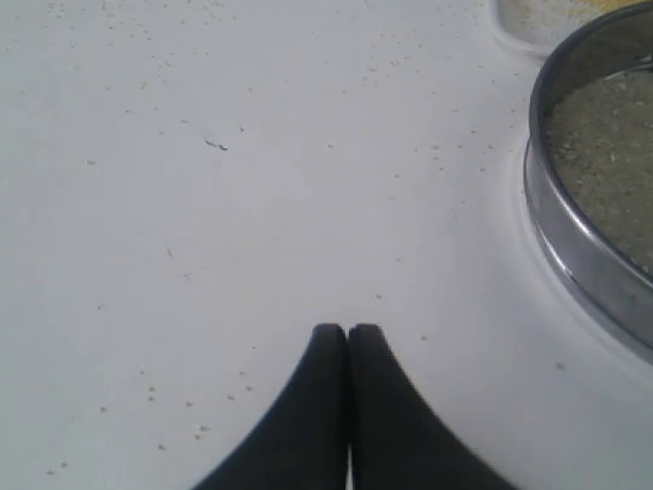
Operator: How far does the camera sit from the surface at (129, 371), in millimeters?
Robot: I'd estimate 240 millimetres.
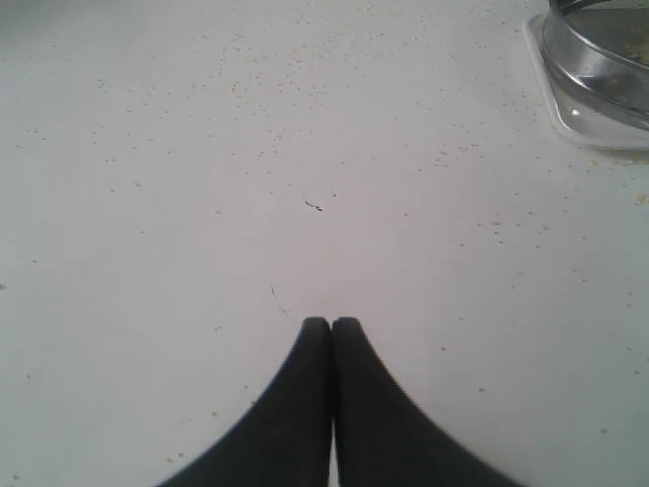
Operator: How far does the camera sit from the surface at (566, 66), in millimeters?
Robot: I'd estimate 373 millimetres.
